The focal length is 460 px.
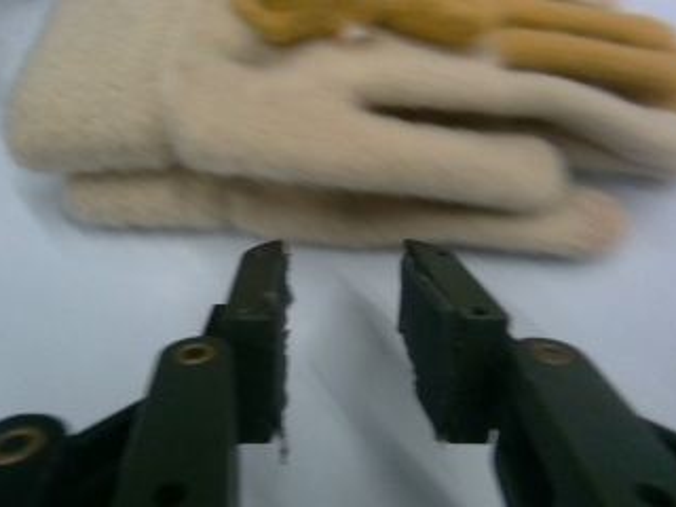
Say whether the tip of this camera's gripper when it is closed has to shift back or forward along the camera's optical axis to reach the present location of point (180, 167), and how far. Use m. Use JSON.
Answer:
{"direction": "forward", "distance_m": 0.022}

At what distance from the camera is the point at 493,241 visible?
0.448 ft

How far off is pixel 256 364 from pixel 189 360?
1.1cm

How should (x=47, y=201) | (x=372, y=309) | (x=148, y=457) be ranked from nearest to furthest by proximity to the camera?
1. (x=148, y=457)
2. (x=372, y=309)
3. (x=47, y=201)

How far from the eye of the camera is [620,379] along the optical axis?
11.8 cm

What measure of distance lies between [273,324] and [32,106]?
0.103 meters

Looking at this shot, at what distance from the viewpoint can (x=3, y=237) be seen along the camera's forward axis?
142 millimetres

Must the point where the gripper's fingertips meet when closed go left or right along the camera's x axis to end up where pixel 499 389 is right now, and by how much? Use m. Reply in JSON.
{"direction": "right", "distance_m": 0.024}

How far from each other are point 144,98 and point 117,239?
4.7 centimetres

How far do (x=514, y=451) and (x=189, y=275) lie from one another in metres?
0.098

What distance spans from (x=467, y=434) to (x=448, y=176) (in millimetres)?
66

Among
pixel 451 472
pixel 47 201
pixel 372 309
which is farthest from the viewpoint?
pixel 47 201

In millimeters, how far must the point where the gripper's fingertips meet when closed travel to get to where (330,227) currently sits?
28

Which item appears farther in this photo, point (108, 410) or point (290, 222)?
point (290, 222)

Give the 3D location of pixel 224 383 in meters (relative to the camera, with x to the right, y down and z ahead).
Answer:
(-0.016, 0.018, 0.062)

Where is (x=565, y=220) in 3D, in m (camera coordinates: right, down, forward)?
(0.065, -0.009, 0.136)

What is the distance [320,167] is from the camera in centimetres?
11.7

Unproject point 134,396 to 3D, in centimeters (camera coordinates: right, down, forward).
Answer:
(-5.3, 3.7, 11.6)

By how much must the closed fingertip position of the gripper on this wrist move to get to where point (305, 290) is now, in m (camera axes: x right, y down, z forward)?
(-0.010, 0.004, 0.018)

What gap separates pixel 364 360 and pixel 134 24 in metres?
0.122

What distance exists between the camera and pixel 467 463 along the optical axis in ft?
0.355

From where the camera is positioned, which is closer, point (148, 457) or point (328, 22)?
point (148, 457)

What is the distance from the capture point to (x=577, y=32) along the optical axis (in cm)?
13.9

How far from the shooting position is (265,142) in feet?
0.378

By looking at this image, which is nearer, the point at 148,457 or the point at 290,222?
the point at 148,457

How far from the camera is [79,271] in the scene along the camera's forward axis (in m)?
0.136

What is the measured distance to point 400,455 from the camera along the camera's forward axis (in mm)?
109
